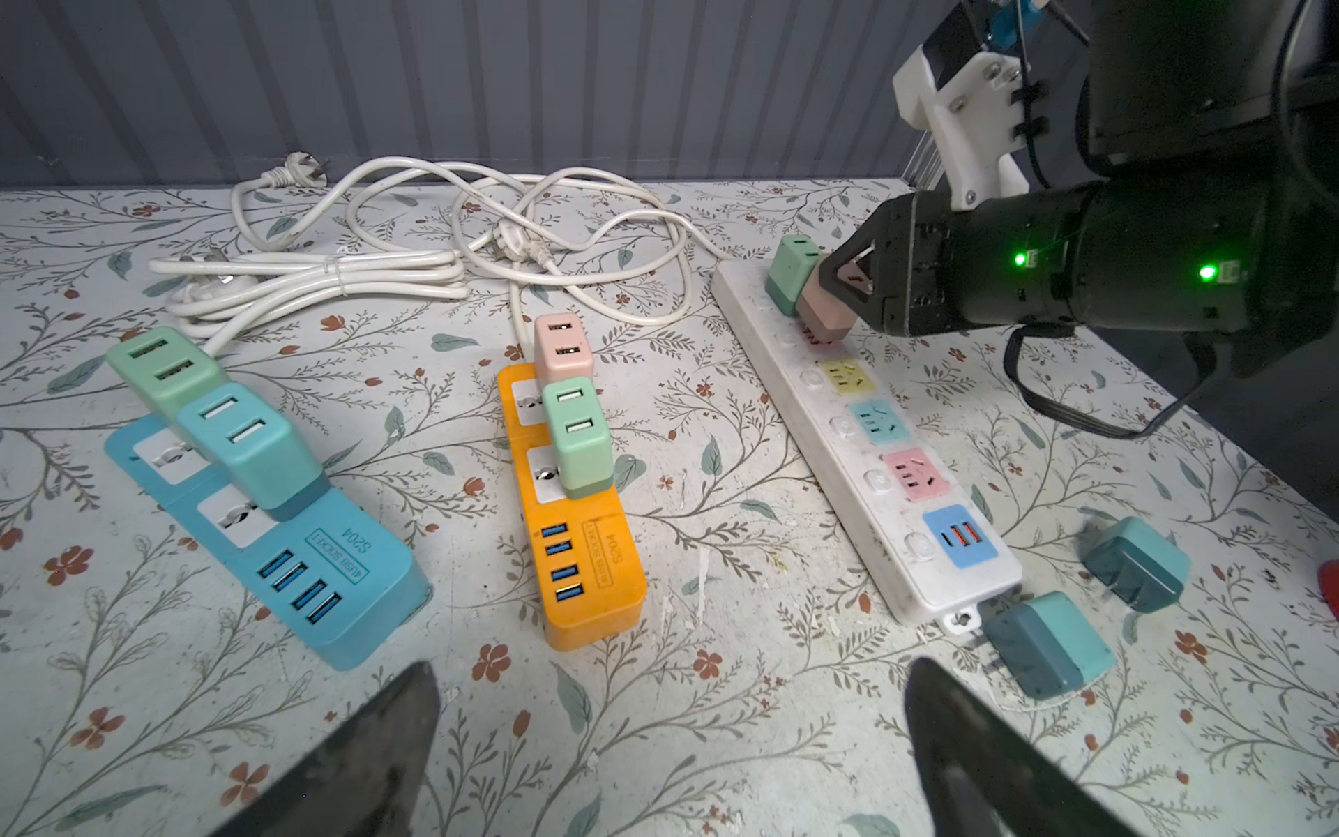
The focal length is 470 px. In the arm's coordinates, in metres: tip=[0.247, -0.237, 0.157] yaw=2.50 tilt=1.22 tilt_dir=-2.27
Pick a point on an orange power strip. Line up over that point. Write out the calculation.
Orange power strip: at (588, 562)
Going straight down, the gripper lands at: (609, 793)
Error right in the picture ≈ -0.020 m
Error up in the picture ≈ 0.081 m
Picture right, in the arm's axes = (cos(yaw), sin(yaw)) = (cos(2.50), sin(2.50)) = (-0.801, 0.598)
Picture up, in the arm's axes = (-sin(yaw), cos(yaw)) = (-0.598, -0.801)
Move = error right × picture right + error up × picture up = -0.020 × (-0.801, 0.598) + 0.081 × (-0.598, -0.801) = (-0.032, -0.077) m
New position = tip + move = (0.247, -0.237) + (-0.032, -0.077) = (0.215, -0.314) m
Length of the move = √((-0.032)² + (-0.077)²) = 0.083 m
Lined up before the move (within 0.02 m)? 0.083 ≥ 0.02, so no
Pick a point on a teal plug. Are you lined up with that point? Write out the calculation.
Teal plug: at (579, 428)
Going straight down, the gripper lands at: (609, 793)
Error right in the picture ≈ -0.030 m
Error up in the picture ≈ 0.120 m
Picture right, in the arm's axes = (cos(yaw), sin(yaw)) = (cos(2.50), sin(2.50)) = (-0.801, 0.598)
Picture up, in the arm's axes = (-sin(yaw), cos(yaw)) = (-0.598, -0.801)
Move = error right × picture right + error up × picture up = -0.030 × (-0.801, 0.598) + 0.120 × (-0.598, -0.801) = (-0.048, -0.114) m
New position = tip + move = (0.247, -0.237) + (-0.048, -0.114) = (0.199, -0.351) m
Length of the move = √((-0.048)² + (-0.114)²) = 0.124 m
Lined up (within 0.02 m)? 0.124 ≥ 0.02, so no
